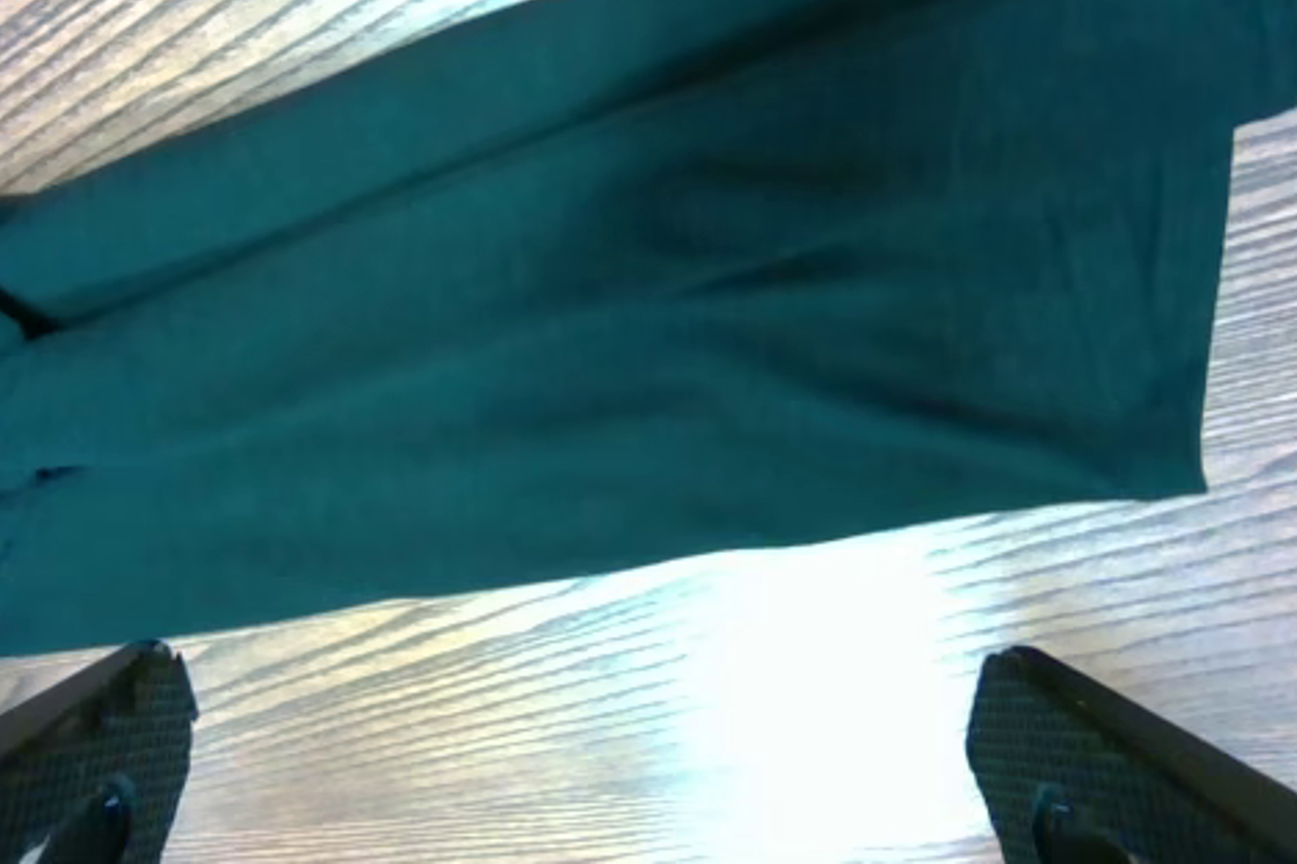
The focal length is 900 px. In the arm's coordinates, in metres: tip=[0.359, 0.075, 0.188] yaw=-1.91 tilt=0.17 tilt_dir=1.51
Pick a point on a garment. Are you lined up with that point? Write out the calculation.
Garment: pixel (713, 266)
Where the gripper would land: (687, 187)
Error right in the picture: about 0.009 m
Error up in the picture: about -0.023 m
Picture right, in the arm's axes = (cos(yaw), sin(yaw)) = (cos(-1.91), sin(-1.91)) = (-0.333, -0.943)
Picture up, in the arm's axes = (-sin(yaw), cos(yaw)) = (0.943, -0.333)
Move = error right * picture right + error up * picture up = 0.009 * (-0.333, -0.943) + (-0.023) * (0.943, -0.333) = (-0.025, -0.001) m
Goal = tip + move = (0.359, 0.075) + (-0.025, -0.001) = (0.334, 0.074) m
Distance to move = sqrt((-0.025)^2 + (-0.001)^2) = 0.025 m
Lined up (within 0.02 m)? 0.025 >= 0.02, so no
